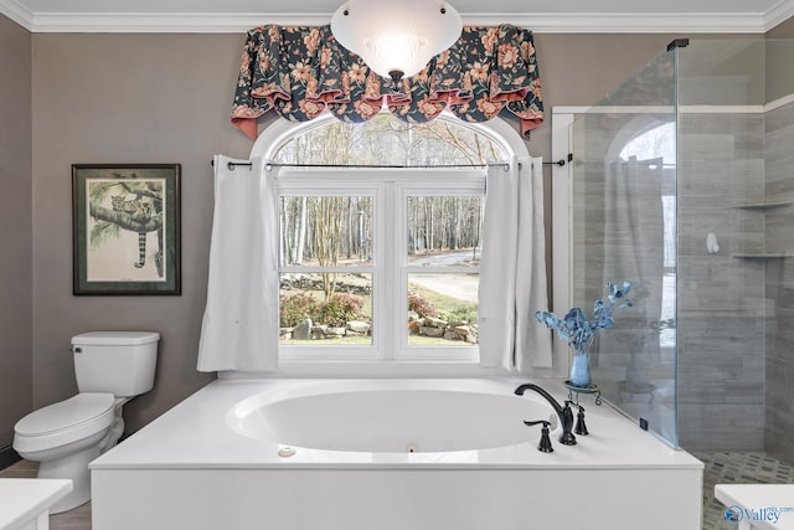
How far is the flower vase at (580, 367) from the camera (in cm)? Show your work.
Opposite edges: (579, 352), (582, 387)
Actual size ≈ 16.6 cm
Size in pixels = √((582 - 579)² + (387 - 352)²) = 35 px
Focal length ≈ 460 px
Distance = focal length · actual size / size in pixels = 460 · 16.6 / 35 = 218.2 cm
